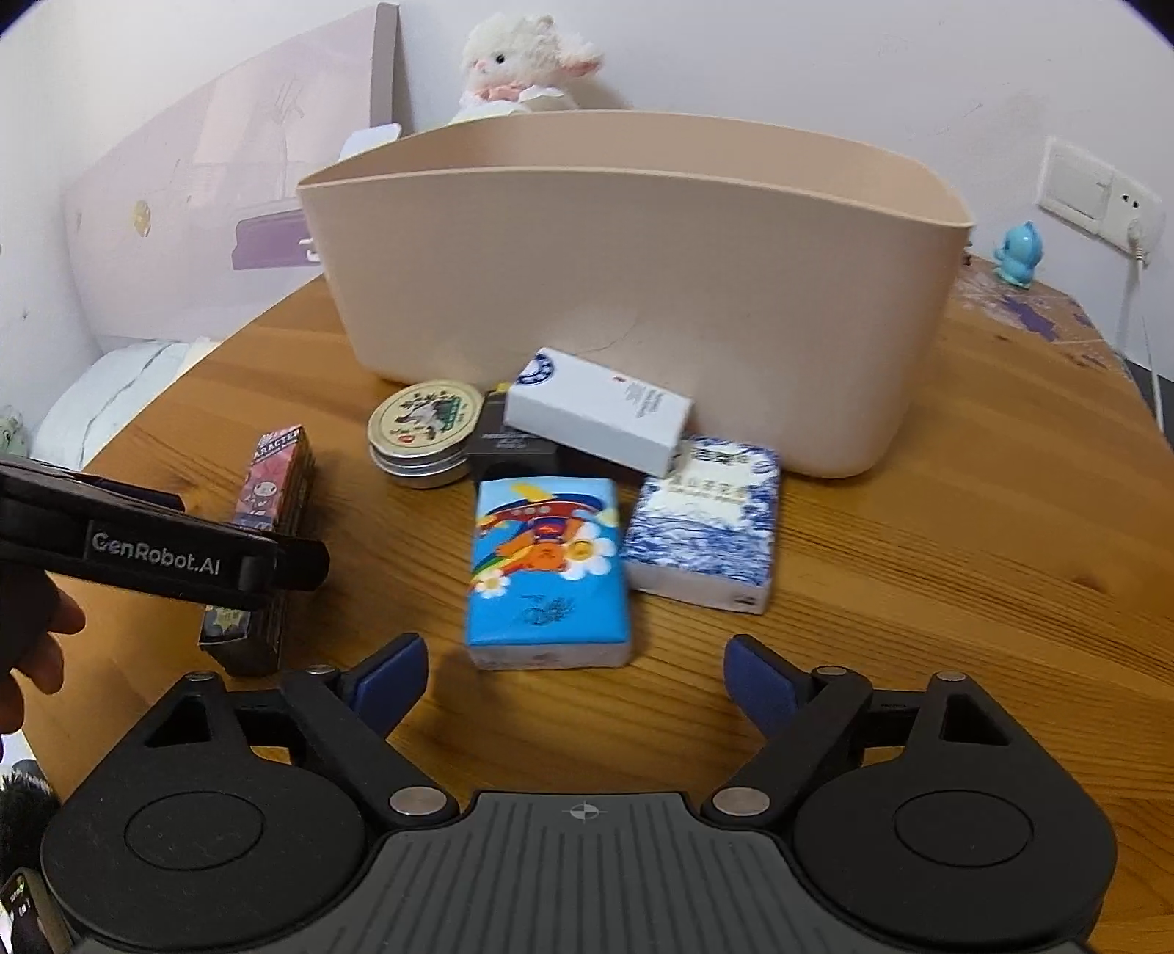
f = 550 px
Report the point-to-point distance between the blue cartoon tissue pack near (546, 572) and the dark box near (506, 444). (Unit: centimeters) Answer in JSON.
Answer:
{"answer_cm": 5.3}
Report the point-to-point distance between the beige bin near (631, 286) and the white box near (598, 411). (Unit: centimeters) Answer in JSON.
Answer:
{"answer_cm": 4.4}
Report the point-to-point distance between the round tin near (422, 434) and the blue-white tissue pack near (704, 525). (Unit: centimeters) Answer in JSON.
Answer:
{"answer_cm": 11.9}
Before I do anything, I need to know how wide the blue-white tissue pack near (704, 525) is. (Unit: centimeters) Answer in JSON.
Answer:
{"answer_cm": 4.8}
Quick one: is the blue cartoon tissue pack near (546, 572) under 7.1 centimetres wide? Answer in JSON.
Answer:
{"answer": true}
What is the longest dimension of the white box near (598, 411)? (Unit: centimeters) Answer in JSON.
Answer:
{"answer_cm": 6.0}
Find the distance between the round tin and the camera. (Unit: centimeters) Answer in JSON.
Answer:
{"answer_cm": 21.7}
which of the blue cartoon tissue pack near (546, 572) and the plush lamb does the camera see from farther away
Answer in JSON.
Answer:
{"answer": "plush lamb"}
